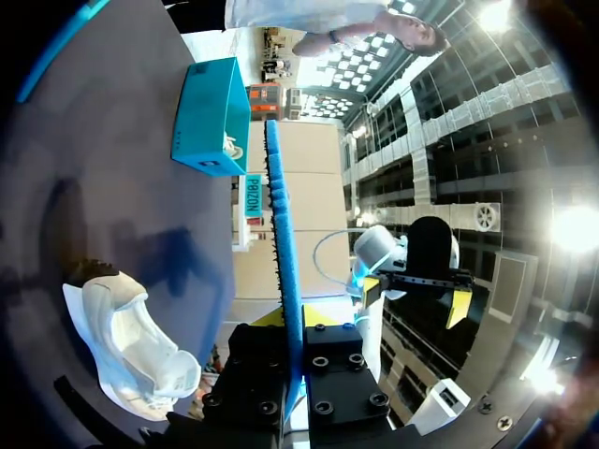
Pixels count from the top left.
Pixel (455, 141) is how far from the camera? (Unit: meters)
3.43 metres.
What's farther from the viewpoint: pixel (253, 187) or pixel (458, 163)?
Pixel (458, 163).
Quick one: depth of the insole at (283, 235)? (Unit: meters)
0.08 metres.
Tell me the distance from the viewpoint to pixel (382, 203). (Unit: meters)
6.44 metres.
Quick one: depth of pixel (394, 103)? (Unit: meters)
5.09 metres.
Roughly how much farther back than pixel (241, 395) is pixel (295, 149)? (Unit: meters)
2.47 metres.
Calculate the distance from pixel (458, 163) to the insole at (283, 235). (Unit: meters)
5.45 metres.
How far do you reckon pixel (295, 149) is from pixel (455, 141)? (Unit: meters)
4.25 metres.
